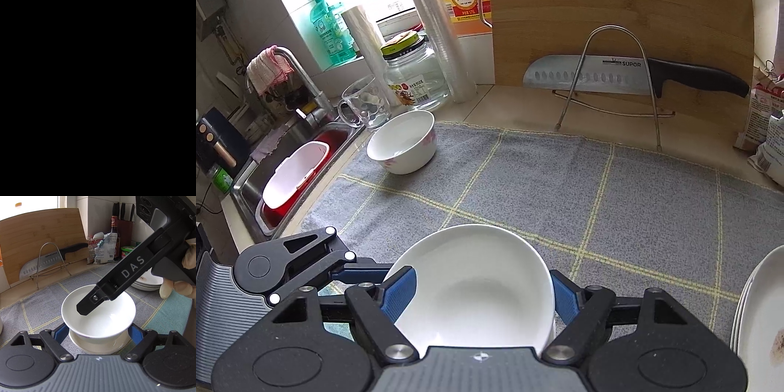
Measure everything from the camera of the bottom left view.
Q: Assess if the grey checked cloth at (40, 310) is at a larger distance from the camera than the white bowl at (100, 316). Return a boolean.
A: True
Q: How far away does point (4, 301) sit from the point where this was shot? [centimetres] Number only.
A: 30.5
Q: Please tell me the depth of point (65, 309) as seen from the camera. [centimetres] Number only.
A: 15.3
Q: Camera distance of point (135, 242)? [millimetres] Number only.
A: 600
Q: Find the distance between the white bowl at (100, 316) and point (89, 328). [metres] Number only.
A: 0.030
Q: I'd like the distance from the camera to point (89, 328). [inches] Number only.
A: 6.4
